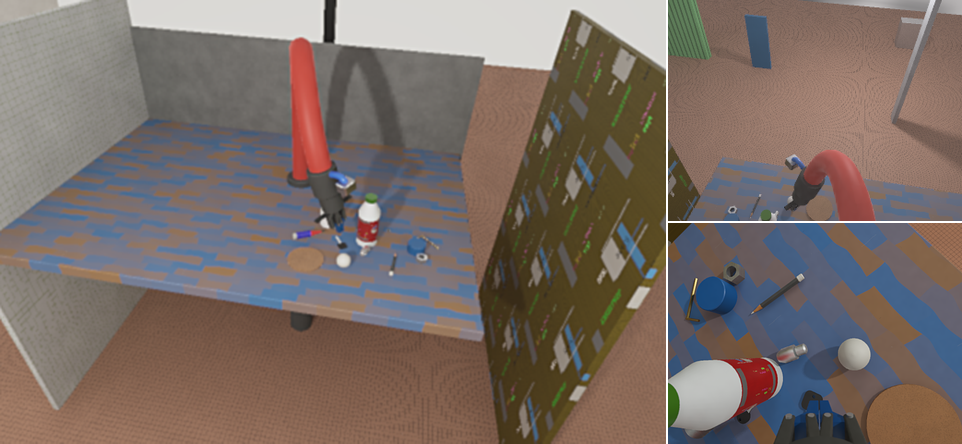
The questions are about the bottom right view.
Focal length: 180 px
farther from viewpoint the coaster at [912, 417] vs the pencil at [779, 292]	the pencil
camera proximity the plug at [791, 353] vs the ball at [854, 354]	the ball
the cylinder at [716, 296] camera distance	24.0cm
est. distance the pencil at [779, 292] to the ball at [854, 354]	12.8cm
